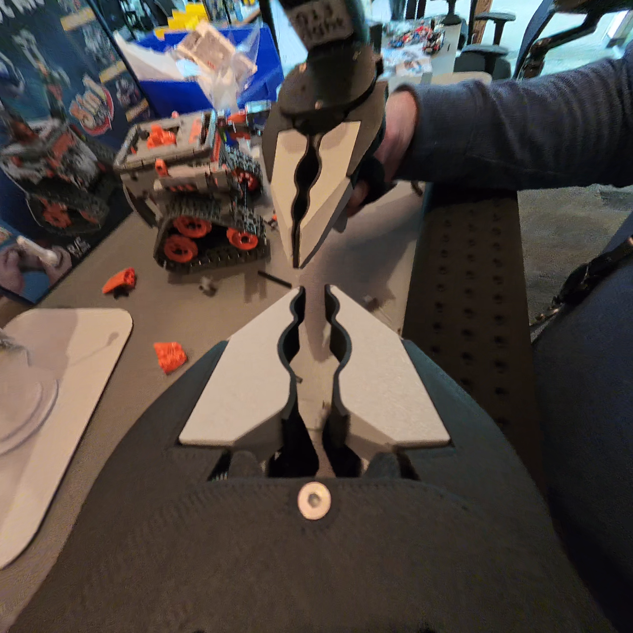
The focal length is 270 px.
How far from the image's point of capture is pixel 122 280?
1.027 ft

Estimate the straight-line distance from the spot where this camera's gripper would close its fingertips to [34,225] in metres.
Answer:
0.376

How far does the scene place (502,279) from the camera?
24.2 cm

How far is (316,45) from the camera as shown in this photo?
7.43 inches

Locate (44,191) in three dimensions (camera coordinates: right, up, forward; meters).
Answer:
(-0.317, 0.146, 0.309)

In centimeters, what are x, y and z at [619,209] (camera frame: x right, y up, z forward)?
(180.6, 63.7, 158.2)

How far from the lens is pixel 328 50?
19.0 centimetres

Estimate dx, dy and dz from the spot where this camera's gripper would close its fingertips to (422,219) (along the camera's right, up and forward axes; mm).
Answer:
(120, 95, 149)

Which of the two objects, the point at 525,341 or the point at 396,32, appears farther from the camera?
the point at 396,32

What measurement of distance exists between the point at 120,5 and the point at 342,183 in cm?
514.2

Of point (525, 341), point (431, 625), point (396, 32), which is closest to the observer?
point (431, 625)

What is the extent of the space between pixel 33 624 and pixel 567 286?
1.007ft

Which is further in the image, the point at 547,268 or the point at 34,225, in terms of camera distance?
the point at 547,268

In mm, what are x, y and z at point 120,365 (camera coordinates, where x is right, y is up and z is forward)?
(-201, -50, 272)

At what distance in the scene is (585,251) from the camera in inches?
57.70

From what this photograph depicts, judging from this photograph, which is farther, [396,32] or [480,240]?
[396,32]

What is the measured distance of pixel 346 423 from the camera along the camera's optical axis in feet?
0.228

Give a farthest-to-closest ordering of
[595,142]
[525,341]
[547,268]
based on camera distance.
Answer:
[547,268] → [595,142] → [525,341]

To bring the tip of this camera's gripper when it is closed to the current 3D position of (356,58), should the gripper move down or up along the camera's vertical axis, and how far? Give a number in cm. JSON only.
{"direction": "up", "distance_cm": 16.0}

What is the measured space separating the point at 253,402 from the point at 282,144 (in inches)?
7.51

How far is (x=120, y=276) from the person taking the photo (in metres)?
0.317

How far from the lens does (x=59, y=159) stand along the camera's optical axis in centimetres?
31.4

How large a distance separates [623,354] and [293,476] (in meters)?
0.229

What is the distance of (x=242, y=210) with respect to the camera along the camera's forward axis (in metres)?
0.297

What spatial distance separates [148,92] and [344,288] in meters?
0.448

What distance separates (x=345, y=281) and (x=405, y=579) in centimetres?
26.1

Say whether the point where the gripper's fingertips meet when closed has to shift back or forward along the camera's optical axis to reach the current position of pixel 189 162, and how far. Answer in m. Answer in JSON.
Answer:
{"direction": "forward", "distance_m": 0.098}
